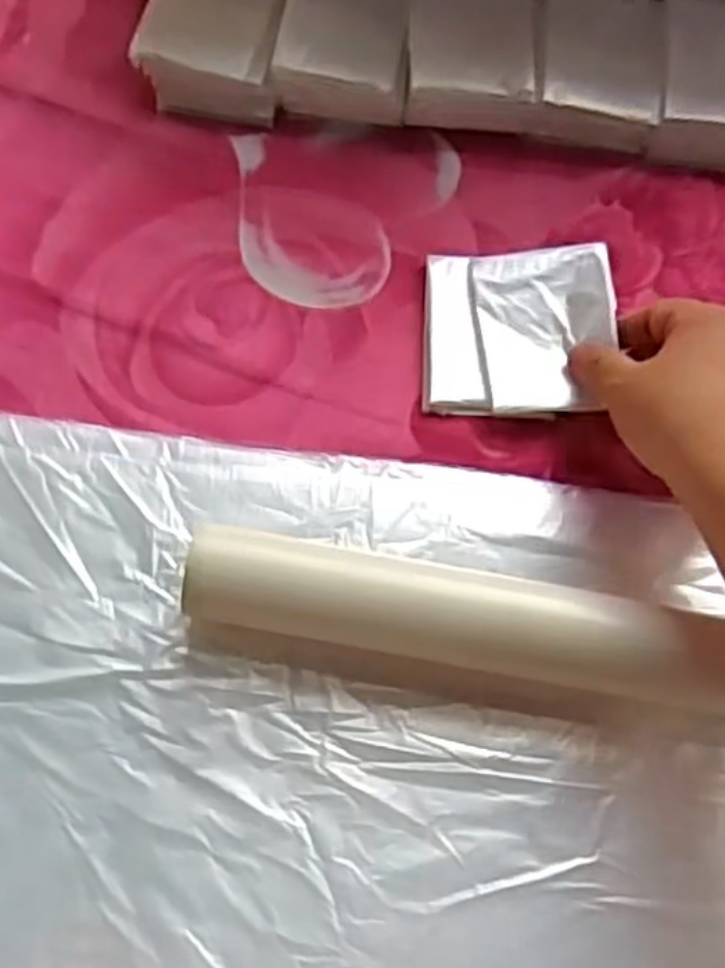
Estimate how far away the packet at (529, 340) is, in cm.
42.9
